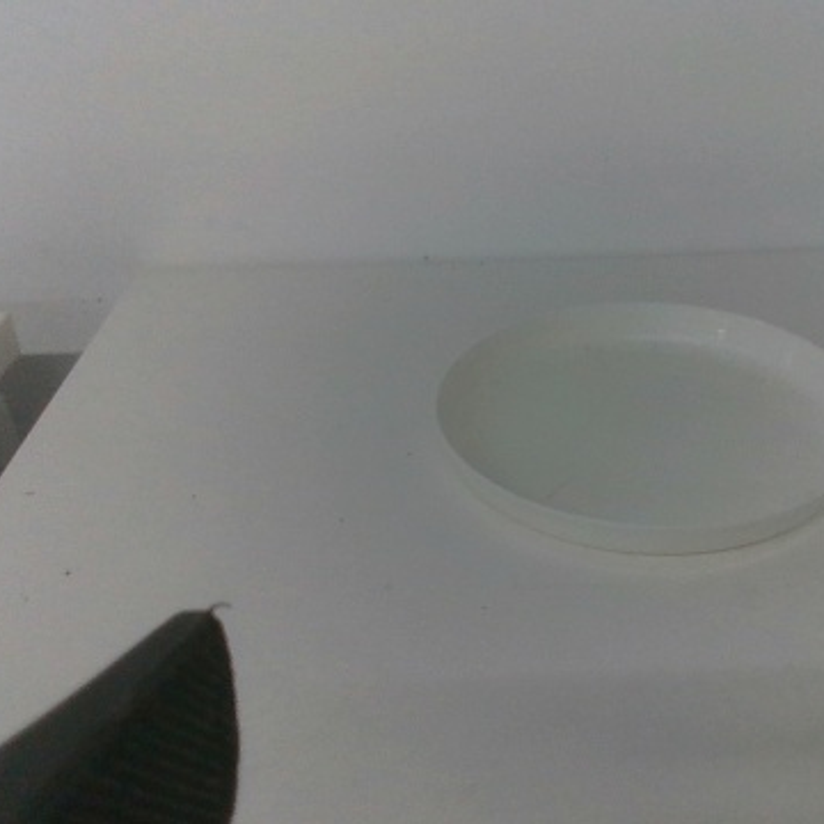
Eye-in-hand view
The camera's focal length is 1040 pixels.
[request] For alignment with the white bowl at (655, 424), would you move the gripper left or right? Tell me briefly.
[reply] Easy: right.
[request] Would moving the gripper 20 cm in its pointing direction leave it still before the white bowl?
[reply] yes
